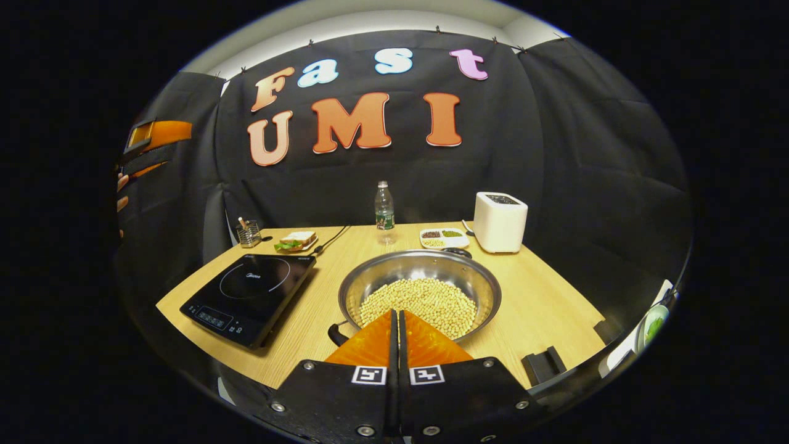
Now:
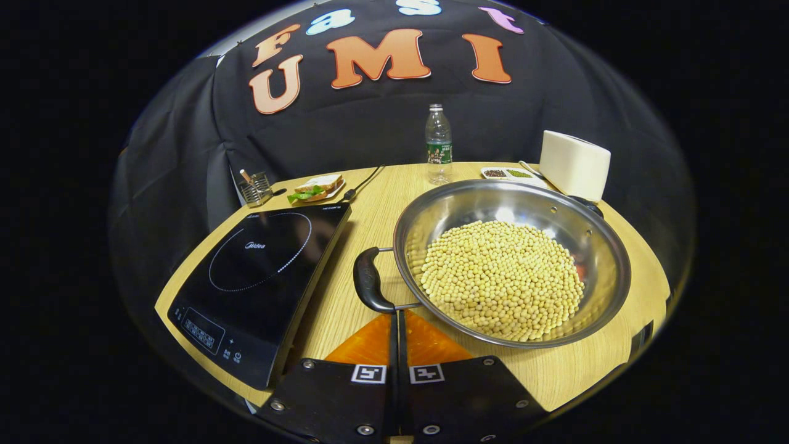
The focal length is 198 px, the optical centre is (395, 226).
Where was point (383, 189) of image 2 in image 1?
[343, 246]
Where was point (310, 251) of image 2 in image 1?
[286, 285]
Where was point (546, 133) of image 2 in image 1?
[477, 195]
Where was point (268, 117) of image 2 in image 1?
[261, 168]
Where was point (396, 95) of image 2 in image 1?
[361, 163]
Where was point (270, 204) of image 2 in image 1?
[260, 248]
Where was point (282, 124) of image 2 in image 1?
[272, 177]
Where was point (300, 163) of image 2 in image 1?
[284, 215]
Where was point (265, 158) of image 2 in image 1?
[256, 204]
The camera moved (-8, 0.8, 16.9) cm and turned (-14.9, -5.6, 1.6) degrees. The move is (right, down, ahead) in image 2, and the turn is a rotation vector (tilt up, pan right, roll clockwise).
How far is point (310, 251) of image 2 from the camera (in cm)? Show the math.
Match in image 1: (286, 285)
Lens distortion: too large to triangulate
Depth ≈ 22.1 cm
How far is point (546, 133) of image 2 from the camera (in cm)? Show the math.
Match in image 1: (477, 195)
Lens distortion: too large to triangulate
Depth ≈ 34.8 cm
